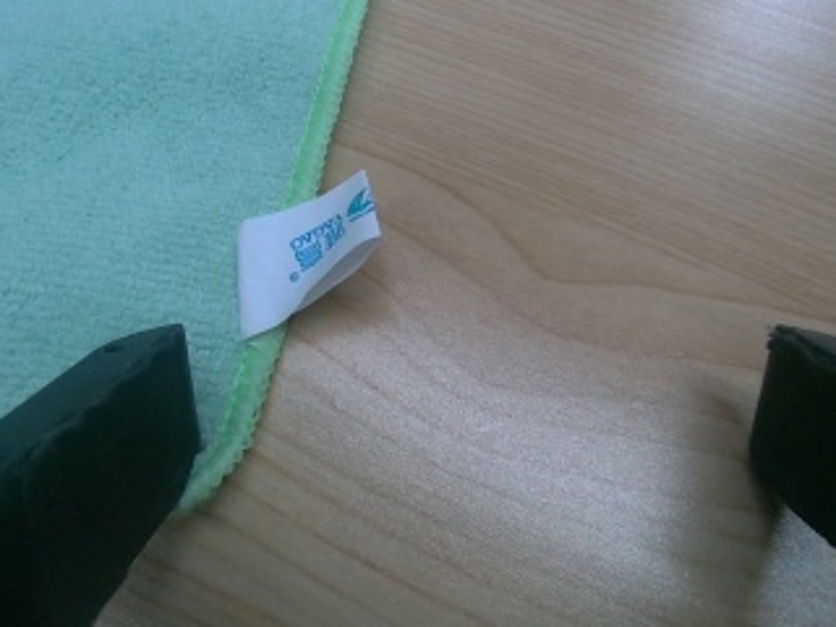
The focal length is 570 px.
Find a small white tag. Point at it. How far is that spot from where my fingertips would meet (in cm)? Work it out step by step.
Where the fingertips would meet: pixel (466, 356), depth ≈ 11.2 cm
Small white tag: pixel (306, 244), depth ≈ 10.6 cm
Forward = object depth - fingertip depth = 10.6 - 11.2 = -0.6 cm
Right of the fingertips ≈ -3.0 cm
Down from the fingertips ≈ -2.1 cm
Total distance = √(forward² + right² + down²) = √((-0.6)² + (-3.0)² + (-2.1)²) = 3.7 cm
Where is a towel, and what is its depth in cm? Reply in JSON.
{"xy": [95, 126], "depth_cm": 12.9}
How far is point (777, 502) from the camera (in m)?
0.092
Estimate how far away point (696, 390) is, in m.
0.100
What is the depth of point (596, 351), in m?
0.104
